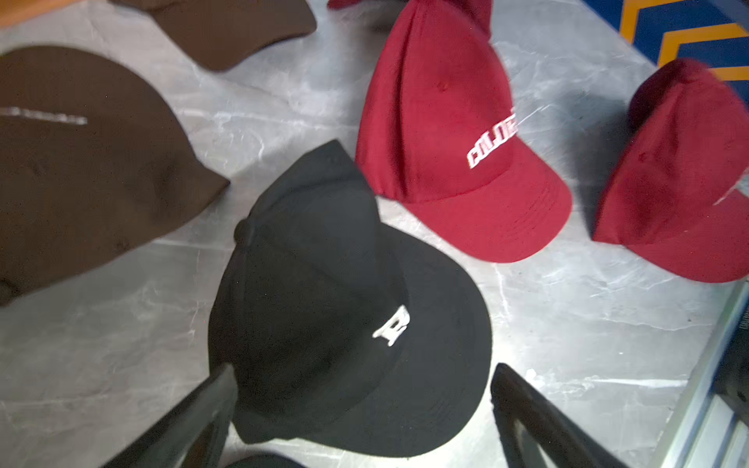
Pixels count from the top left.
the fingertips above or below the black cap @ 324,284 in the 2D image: below
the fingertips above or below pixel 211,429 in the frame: above
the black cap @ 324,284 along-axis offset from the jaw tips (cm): 5.2
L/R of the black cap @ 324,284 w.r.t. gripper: left
